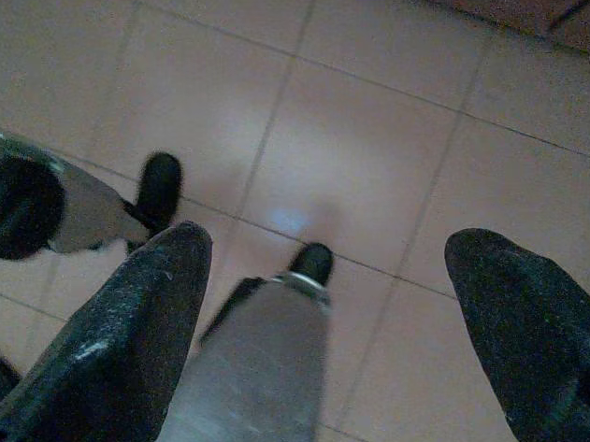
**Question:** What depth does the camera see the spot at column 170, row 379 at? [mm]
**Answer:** About 71 millimetres

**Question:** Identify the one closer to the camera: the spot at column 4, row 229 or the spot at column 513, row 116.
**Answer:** The spot at column 4, row 229

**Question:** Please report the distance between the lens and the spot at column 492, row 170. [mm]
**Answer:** About 627 millimetres

